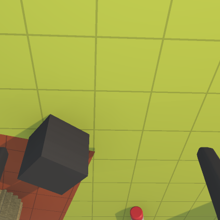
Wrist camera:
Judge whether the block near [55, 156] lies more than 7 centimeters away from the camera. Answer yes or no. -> Yes.
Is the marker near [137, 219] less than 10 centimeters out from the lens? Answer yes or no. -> No.
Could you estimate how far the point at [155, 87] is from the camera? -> 13.7 centimeters.
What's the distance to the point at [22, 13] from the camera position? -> 10.6 centimeters.
